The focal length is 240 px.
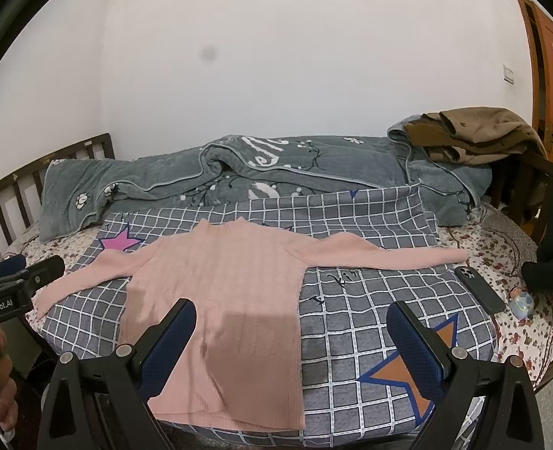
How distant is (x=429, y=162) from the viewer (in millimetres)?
590

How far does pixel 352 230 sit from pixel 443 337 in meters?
0.358

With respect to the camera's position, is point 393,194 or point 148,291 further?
point 393,194

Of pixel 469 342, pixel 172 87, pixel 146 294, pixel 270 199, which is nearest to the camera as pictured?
pixel 469 342

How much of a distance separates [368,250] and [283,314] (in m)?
0.248

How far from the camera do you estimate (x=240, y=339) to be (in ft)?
1.047

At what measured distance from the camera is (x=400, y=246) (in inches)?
20.40

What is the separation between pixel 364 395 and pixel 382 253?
0.310 metres

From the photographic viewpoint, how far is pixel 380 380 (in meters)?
0.249

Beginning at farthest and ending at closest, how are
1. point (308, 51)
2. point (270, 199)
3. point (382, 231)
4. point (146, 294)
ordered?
point (308, 51)
point (270, 199)
point (382, 231)
point (146, 294)

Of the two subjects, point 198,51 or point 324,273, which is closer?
point 324,273

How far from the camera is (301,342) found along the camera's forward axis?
0.313m

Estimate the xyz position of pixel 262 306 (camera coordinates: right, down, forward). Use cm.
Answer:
(-2.4, 13.2, 37.1)

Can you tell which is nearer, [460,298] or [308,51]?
[460,298]

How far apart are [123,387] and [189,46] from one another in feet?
4.160

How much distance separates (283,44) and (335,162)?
24.56 inches

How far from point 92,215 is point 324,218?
83.5cm

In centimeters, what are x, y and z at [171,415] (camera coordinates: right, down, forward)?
(-15.6, 26.4, 22.8)

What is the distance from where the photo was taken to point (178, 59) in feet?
2.871

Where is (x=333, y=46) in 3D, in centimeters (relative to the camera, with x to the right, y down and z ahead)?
(23.1, -78.1, 78.5)

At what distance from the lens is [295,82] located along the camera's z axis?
2.910ft

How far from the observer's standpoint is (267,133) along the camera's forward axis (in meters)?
1.017

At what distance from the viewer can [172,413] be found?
0.756ft
